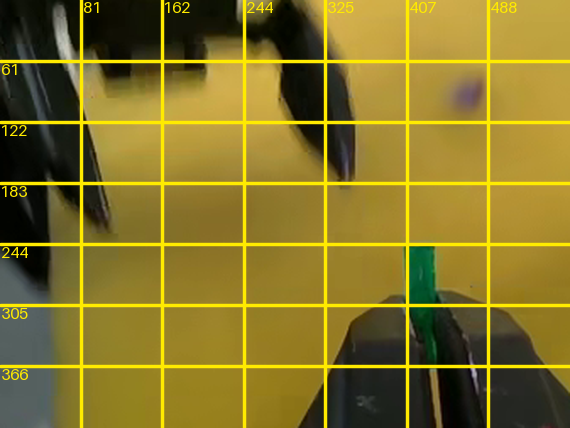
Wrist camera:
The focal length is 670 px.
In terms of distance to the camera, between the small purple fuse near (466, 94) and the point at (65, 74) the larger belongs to the small purple fuse near (466, 94).
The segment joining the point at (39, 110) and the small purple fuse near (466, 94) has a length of 0.25 metres.
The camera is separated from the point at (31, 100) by 0.18 metres.
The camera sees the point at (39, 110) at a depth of 0.18 metres.
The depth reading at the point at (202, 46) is 0.23 metres.
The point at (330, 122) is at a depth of 0.21 metres.
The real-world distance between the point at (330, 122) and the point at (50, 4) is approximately 0.09 metres.
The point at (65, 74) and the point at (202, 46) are 0.05 metres apart.
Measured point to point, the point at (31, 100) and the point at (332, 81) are 0.09 metres apart.
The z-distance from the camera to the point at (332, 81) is 0.22 metres.
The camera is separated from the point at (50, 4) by 0.20 metres.
